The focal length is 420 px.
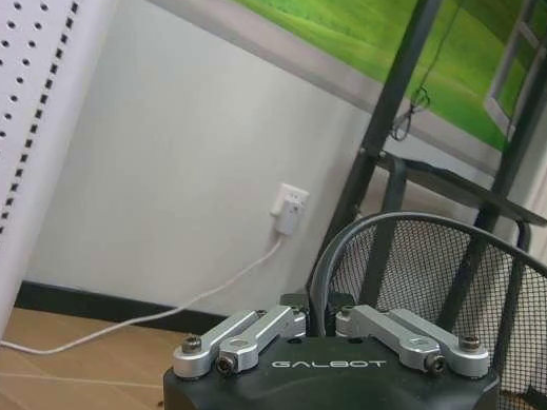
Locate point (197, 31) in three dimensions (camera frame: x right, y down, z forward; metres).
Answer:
(-0.163, -0.374, 0.899)

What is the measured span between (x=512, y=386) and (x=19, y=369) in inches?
57.76

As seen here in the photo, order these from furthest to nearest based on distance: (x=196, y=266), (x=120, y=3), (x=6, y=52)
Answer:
1. (x=196, y=266)
2. (x=120, y=3)
3. (x=6, y=52)

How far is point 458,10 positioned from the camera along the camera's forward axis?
1.143 metres

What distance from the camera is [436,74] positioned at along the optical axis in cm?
116.5

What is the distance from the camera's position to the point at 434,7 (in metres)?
0.948

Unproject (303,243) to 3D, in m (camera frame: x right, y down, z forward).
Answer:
(0.080, 0.106, 1.124)

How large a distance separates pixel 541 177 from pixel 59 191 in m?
1.316

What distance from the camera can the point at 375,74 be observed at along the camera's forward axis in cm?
109.0

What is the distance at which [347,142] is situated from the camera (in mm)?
1105

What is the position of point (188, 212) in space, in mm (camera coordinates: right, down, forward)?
(-199, 18, 985)

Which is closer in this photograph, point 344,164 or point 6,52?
point 6,52

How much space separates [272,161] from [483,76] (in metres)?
0.732

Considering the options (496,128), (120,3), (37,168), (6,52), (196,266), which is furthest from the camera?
(496,128)

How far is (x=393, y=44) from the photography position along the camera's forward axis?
108.9cm

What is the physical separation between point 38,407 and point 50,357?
0.135 metres

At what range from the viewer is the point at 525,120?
1195 mm

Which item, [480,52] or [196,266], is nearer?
[196,266]

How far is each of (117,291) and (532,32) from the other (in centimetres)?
142.9

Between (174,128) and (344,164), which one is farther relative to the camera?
(344,164)

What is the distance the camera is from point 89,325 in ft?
2.992

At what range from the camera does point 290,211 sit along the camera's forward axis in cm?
105.0

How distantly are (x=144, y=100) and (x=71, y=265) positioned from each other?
38.7 centimetres
